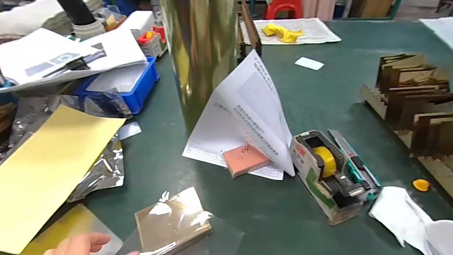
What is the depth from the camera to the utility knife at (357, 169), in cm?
43.5
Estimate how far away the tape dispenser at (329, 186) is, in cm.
38.5
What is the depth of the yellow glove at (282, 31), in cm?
86.9
